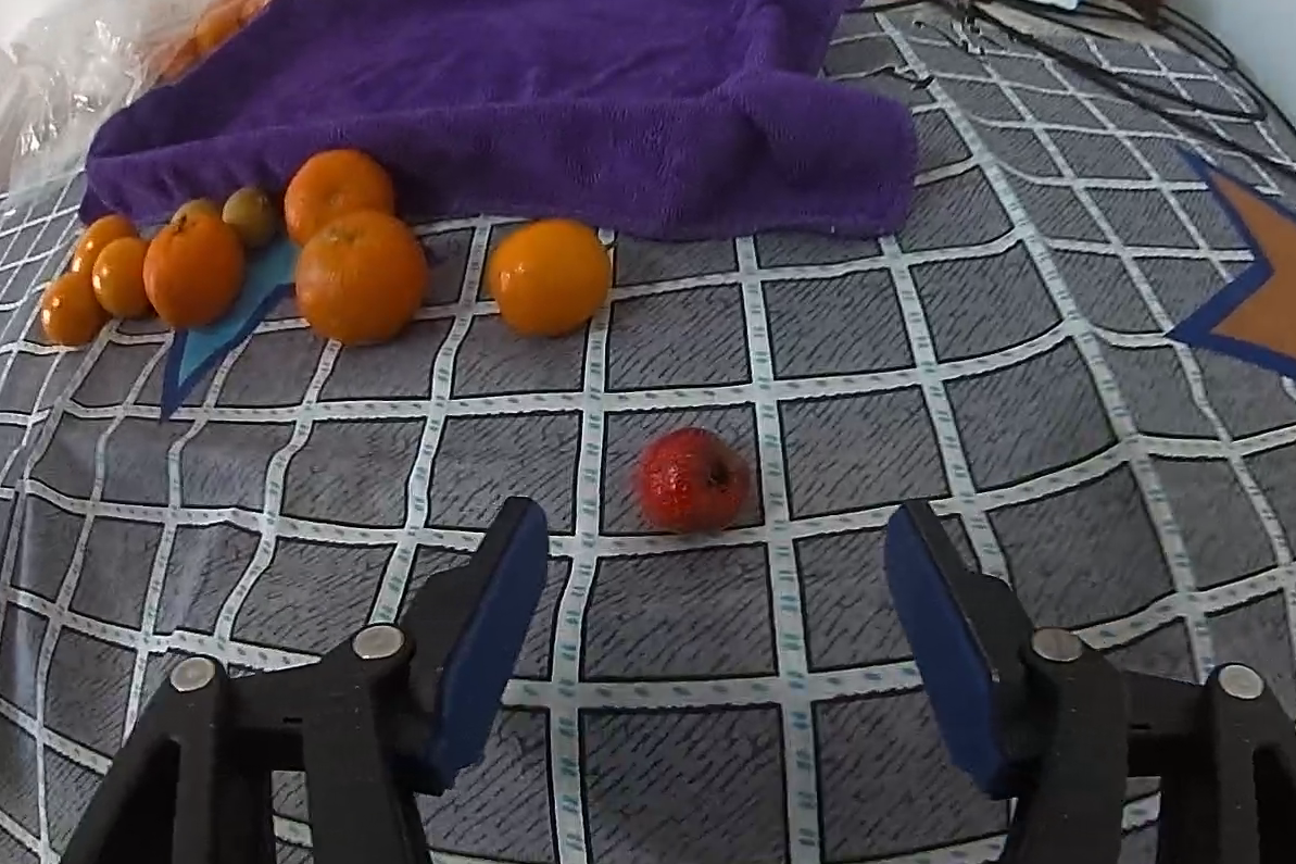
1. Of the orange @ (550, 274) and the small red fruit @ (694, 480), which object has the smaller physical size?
The small red fruit.
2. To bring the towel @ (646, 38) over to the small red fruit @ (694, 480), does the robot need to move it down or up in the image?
Down.
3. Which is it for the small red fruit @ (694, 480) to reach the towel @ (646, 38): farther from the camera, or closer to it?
Farther.
